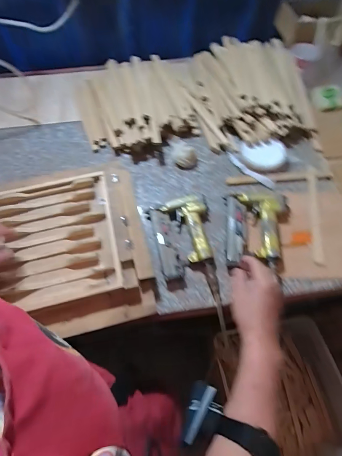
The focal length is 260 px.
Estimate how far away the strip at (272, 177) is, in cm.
67.9
